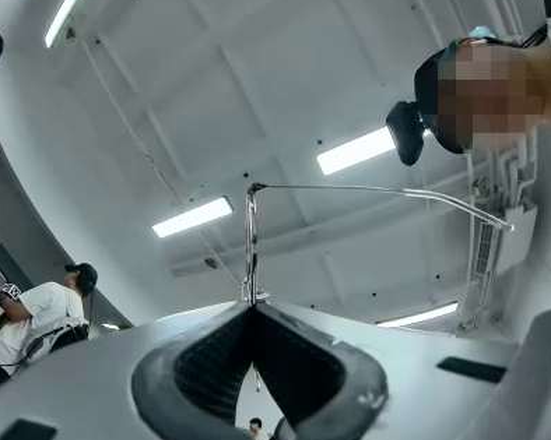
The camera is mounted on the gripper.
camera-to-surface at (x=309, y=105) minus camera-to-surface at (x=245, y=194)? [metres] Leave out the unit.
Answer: -0.70
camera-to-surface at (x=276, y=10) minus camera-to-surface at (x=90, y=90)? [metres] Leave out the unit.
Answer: -0.56
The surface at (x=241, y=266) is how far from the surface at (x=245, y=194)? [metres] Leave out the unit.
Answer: 1.19
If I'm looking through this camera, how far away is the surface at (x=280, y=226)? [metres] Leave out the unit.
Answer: 3.13
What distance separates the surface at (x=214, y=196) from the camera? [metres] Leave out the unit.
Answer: 3.00
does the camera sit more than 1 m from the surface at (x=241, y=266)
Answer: Yes
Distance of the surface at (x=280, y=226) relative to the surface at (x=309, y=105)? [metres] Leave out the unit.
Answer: 1.71
